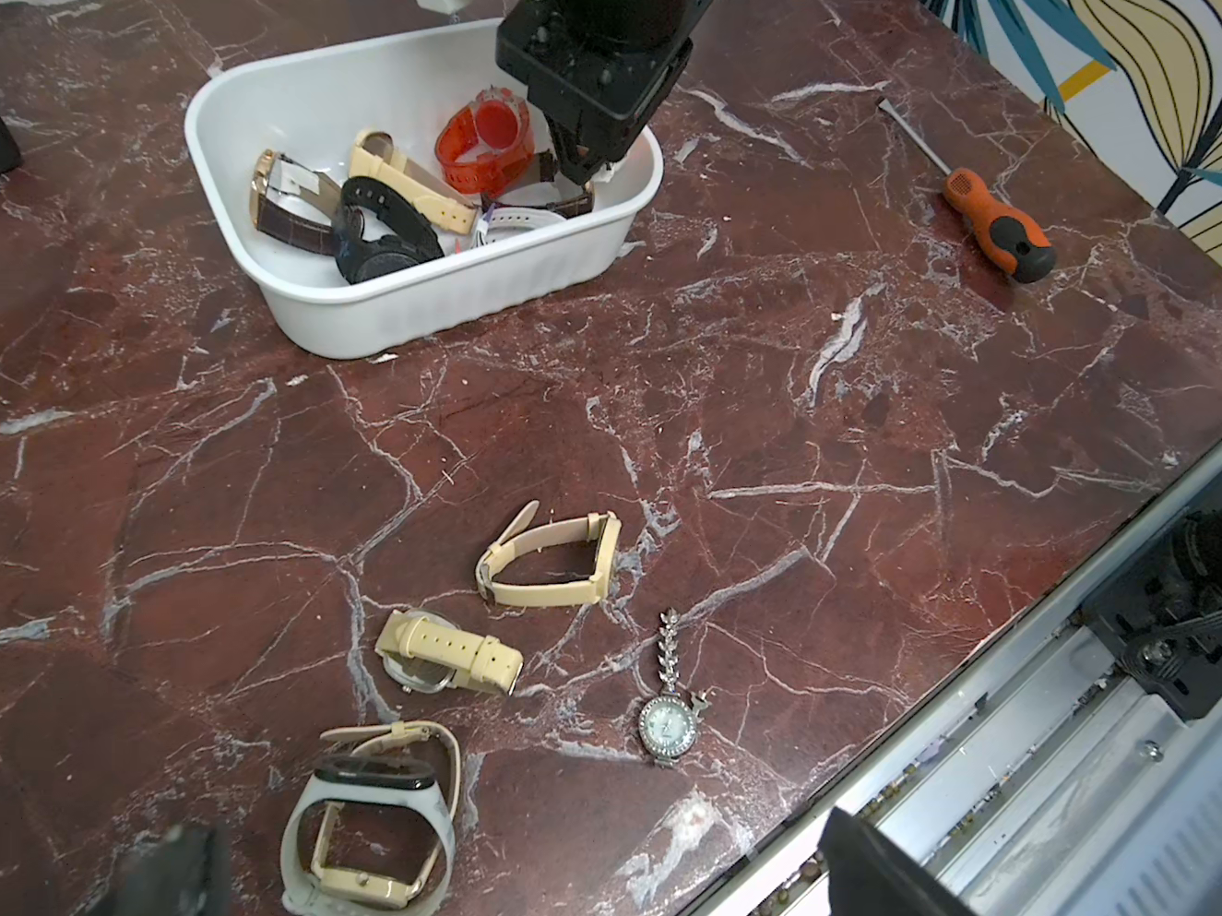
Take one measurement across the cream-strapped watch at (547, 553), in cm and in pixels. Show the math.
True size ≈ 4.1 cm
Opposite edges: (539, 606), (552, 522)
Apparent size = √((552 − 539)² + (606 − 522)²) = 85 px
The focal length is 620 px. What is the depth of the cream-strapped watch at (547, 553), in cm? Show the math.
Depth = focal length × true size ÷ apparent size = 620 × 4.1 ÷ 85 = 29.9 cm
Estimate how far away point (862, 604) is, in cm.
33.6
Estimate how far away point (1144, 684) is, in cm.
33.3
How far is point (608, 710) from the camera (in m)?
0.295
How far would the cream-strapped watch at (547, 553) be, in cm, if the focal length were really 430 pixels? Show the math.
Depth = focal length × true size ÷ apparent size = 430 × 4.1 ÷ 85 = 20.7 cm
